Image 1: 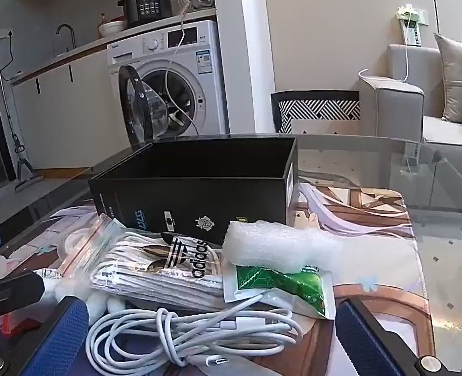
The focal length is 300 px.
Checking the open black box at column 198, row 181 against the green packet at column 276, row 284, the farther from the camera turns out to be the open black box.
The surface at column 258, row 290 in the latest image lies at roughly 0.175 m from the camera.
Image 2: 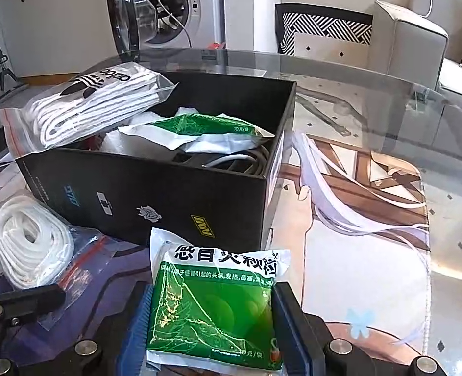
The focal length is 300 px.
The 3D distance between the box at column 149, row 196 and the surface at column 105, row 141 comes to 0.059 m.
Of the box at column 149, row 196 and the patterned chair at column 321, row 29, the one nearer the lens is the box.
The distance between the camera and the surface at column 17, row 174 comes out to 0.262 m.
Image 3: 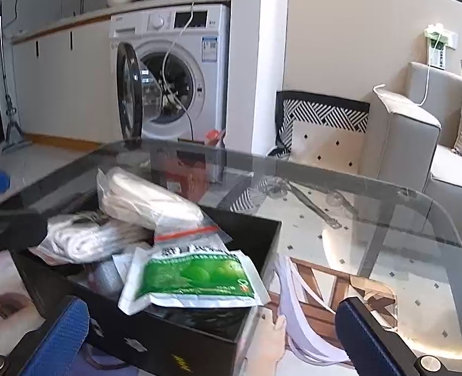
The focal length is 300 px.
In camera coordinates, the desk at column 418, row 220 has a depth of 0.427 m.
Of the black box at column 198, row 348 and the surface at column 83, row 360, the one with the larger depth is the surface at column 83, row 360.
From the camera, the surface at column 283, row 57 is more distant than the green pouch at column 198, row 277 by 1.415 m.
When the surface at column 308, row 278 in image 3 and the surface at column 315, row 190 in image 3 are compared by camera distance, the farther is the surface at column 315, row 190 in image 3.
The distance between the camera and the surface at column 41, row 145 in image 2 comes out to 0.148 m.
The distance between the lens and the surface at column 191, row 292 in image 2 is 0.112 m.
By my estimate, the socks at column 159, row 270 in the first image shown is 0.179 m from the camera.
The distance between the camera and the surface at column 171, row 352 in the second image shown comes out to 0.096 m.
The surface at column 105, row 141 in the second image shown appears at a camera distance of 0.182 m.
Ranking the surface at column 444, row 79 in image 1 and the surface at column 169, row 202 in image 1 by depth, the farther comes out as the surface at column 444, row 79 in image 1.
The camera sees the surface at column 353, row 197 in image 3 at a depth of 0.499 m.
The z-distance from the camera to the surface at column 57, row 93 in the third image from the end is 1.777 m.
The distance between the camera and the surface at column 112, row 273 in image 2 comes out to 0.175 m.
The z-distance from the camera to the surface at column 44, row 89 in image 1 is 1.803 m.
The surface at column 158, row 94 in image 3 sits 1.155 m from the camera.
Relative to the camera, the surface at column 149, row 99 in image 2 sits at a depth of 0.200 m.
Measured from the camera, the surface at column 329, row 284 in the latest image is 0.272 m away.
